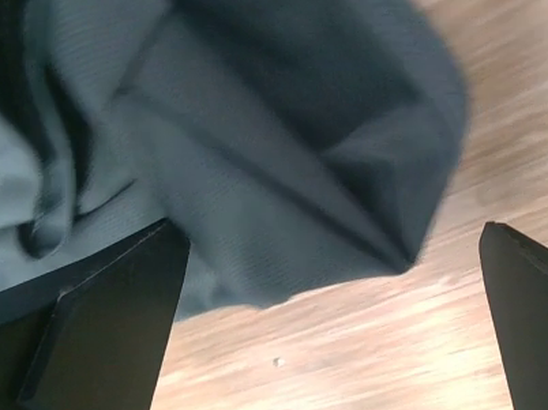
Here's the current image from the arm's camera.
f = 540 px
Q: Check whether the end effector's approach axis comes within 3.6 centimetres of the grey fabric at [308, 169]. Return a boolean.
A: true
